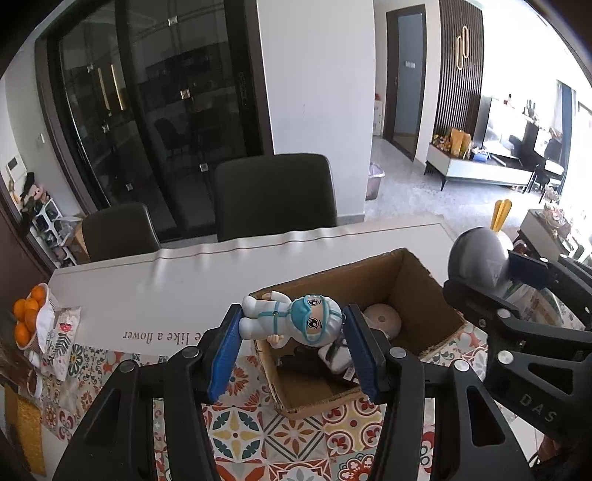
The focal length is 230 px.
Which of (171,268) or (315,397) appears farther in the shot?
(171,268)

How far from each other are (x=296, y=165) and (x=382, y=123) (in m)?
3.189

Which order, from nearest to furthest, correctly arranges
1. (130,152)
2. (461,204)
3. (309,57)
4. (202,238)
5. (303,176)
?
(303,176)
(309,57)
(130,152)
(202,238)
(461,204)

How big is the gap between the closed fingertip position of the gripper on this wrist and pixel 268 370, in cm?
13.1

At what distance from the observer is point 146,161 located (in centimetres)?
121.8

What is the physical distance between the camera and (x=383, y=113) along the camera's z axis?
2.817 m

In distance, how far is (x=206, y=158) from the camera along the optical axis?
50.38 inches

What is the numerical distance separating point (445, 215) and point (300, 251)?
1820 millimetres

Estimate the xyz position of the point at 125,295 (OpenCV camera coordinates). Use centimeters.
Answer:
(-42.8, 11.1, 45.6)

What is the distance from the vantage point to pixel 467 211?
1.731 meters

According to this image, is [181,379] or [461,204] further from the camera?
[461,204]

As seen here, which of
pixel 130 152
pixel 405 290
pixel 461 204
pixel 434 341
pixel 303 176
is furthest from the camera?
pixel 461 204

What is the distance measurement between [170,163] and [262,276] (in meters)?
1.242

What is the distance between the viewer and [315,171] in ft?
2.141

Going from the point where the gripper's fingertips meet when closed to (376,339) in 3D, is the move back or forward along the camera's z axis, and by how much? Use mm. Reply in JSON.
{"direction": "back", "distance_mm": 44}

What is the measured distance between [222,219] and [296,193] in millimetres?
251

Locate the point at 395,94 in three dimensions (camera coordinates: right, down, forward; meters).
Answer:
(1.500, -2.320, 2.521)

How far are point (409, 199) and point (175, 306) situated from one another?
6.682ft

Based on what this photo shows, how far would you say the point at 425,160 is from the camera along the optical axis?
84.82 inches

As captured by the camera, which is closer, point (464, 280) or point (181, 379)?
point (181, 379)

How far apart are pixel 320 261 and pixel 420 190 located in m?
2.031

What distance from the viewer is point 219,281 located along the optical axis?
1.555 feet

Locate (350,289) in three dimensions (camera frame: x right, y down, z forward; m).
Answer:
(0.082, 0.054, 0.317)

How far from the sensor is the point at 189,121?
1089 millimetres

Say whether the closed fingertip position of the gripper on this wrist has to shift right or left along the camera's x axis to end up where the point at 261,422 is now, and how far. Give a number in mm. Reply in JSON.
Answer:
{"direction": "left", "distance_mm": 50}

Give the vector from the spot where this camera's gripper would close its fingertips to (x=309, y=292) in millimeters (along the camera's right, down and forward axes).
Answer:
(21, 18, 162)

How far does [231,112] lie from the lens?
3.592 ft
